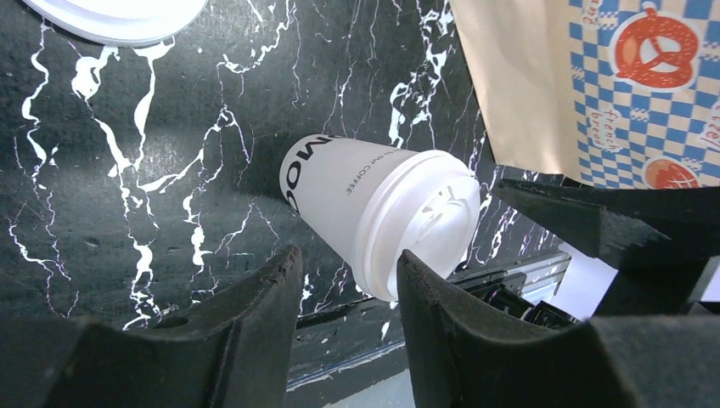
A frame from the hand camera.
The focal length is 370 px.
The estimated depth of the lid at (x=128, y=23) from the camera is 15.6 centimeters.
The white paper cup at (x=385, y=200) sits 17.7 centimeters from the camera.
A gripper closing on the white paper cup at (x=385, y=200) needs an opening of about 7.9 centimeters.
End to end, the white paper cup at (x=385, y=200) spans about 11.5 centimeters.
